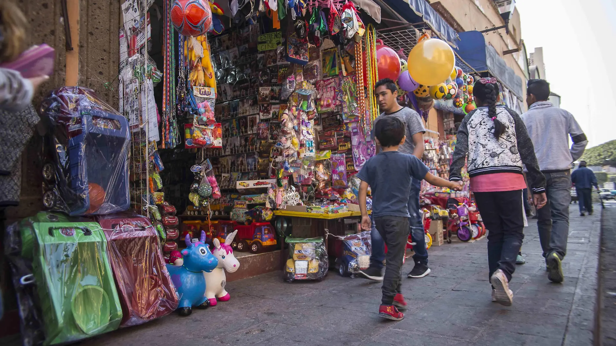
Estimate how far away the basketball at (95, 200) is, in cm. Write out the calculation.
Opposite edges: (95, 183), (92, 213)
True size ≈ 23.4 cm
Apparent size = √((95 − 92)² + (213 − 183)²) = 30 px
Focal length ≈ 380 px
Depth = focal length × true size / apparent size = 380 × 23.4 / 30 = 296.4 cm
